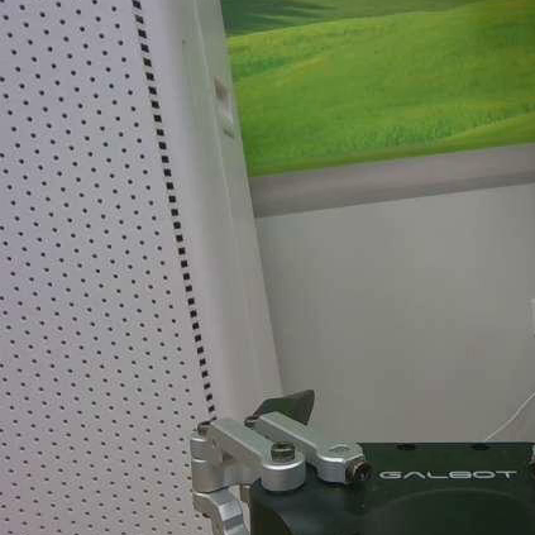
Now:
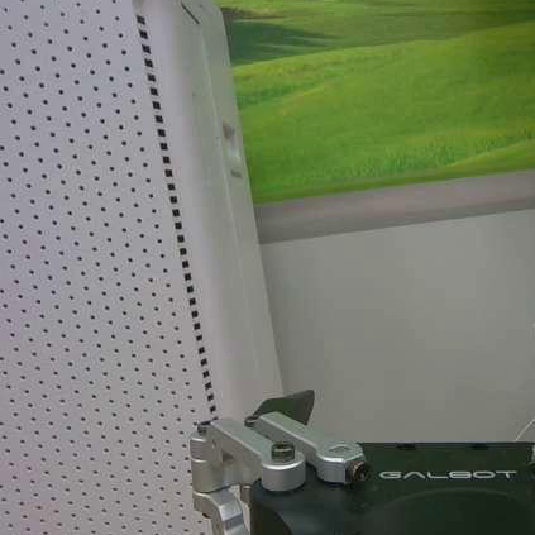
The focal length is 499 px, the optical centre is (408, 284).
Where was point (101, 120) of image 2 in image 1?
[89, 63]
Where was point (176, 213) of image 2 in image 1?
[166, 160]
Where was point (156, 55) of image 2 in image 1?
out of view
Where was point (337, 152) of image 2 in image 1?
[332, 124]
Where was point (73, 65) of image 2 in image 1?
[60, 4]
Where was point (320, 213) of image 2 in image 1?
[316, 186]
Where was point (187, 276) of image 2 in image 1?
[177, 225]
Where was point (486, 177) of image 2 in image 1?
[483, 151]
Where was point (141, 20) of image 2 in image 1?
out of view
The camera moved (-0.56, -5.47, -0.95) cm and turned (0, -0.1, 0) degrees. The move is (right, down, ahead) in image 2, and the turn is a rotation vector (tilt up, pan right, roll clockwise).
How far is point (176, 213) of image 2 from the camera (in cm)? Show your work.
In image 1: (166, 160)
Lens distortion: small
With the camera's turn undone = (166, 160) rotated by (0, 0.1, 0) degrees = (167, 160)
Shift in y = 160 - 213 = -53 px
Pixels from centre = 160 - 284 = -124 px
Depth = (focal length * move down - pixels from centre * move ahead) / shift = (499 * (-5.47) - (-124) * (-0.95)) / (-53) = (-2729.53 - 117.8) / (-53) = -2847.33 / (-53) = 53.7 cm
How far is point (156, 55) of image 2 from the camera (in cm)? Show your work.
In image 1: out of view, so can't triangulate
Depth: about 51.1 cm
